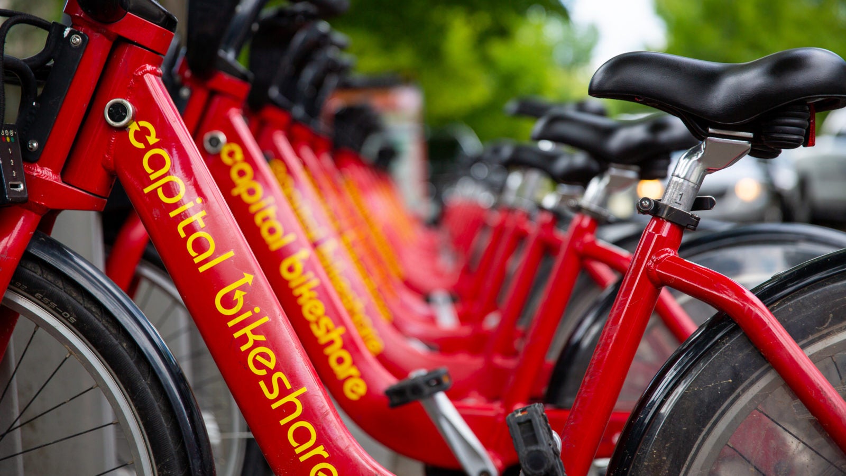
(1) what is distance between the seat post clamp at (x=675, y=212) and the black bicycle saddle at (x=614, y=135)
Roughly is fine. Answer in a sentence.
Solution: The segment joining the seat post clamp at (x=675, y=212) and the black bicycle saddle at (x=614, y=135) has a length of 0.4 meters.
